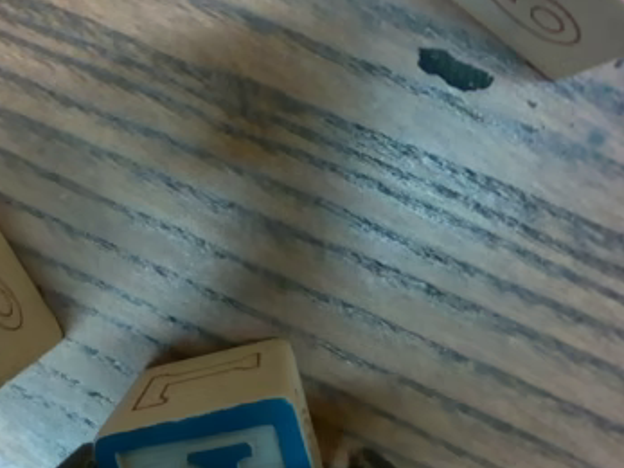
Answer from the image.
estimated depth of point (x=374, y=261): 10.8cm
point (x=186, y=314) camera range: 10.6cm
point (x=121, y=432) depth (from camera): 7.7cm
point (x=8, y=224) camera distance: 10.3cm
